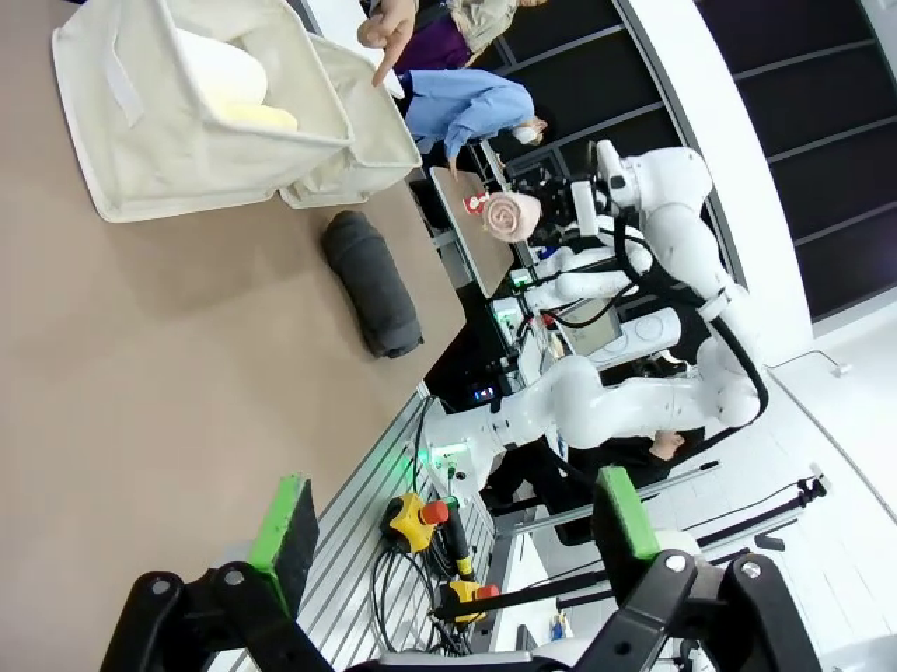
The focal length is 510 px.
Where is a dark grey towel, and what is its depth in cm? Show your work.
Location: (356, 251)
Edge pixels: (339, 215), (404, 353)
Size in pixels = √((404 − 339)² + (353 − 215)²) = 153 px
Real size ≈ 20.9 cm
Depth = focal length × real size ÷ size in pixels = 510 × 20.9 ÷ 153 = 69.7 cm
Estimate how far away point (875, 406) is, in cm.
241.5
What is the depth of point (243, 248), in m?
0.508
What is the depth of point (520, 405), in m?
1.036
